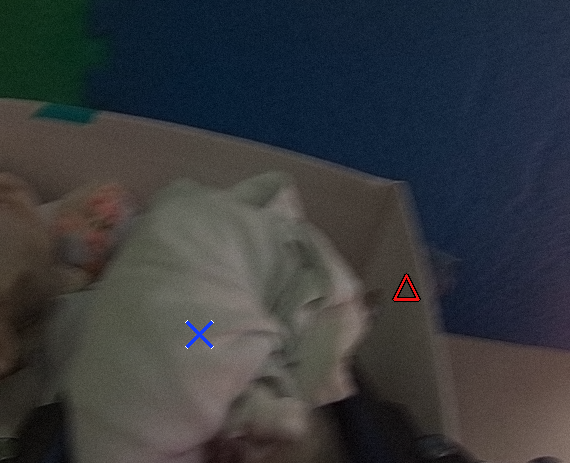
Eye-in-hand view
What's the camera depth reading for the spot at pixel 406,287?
About 16.1 cm.
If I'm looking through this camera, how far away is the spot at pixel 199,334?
About 8.0 cm.
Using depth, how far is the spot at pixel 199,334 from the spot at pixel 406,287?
About 10.5 cm.
